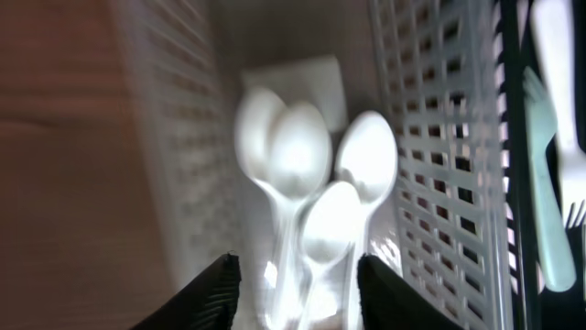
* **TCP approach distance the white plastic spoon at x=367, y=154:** 9.8 centimeters
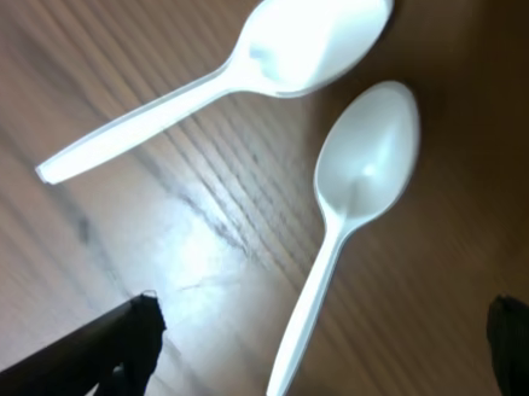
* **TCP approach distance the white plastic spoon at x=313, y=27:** 8.8 centimeters
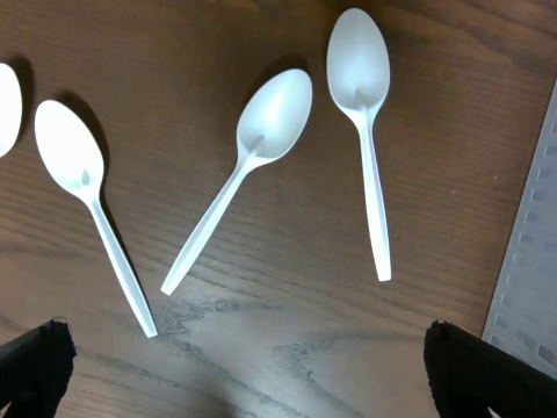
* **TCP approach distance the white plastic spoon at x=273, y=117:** 16.1 centimeters
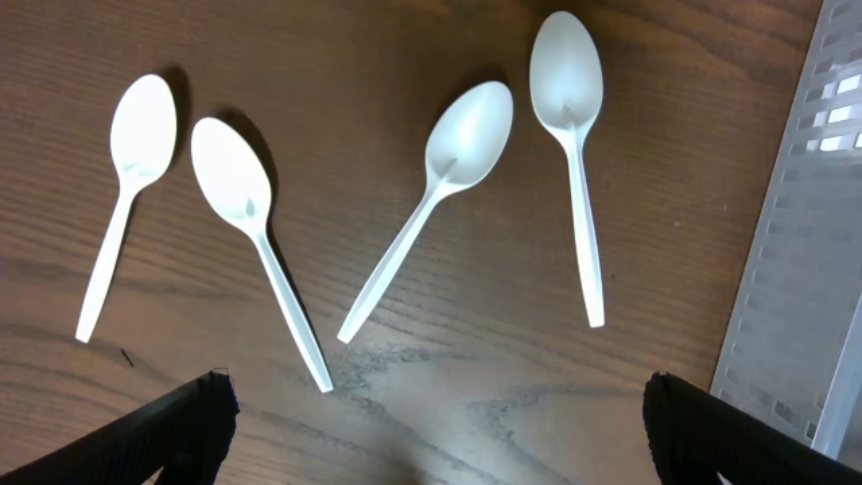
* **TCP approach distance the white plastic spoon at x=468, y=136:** 16.1 centimeters
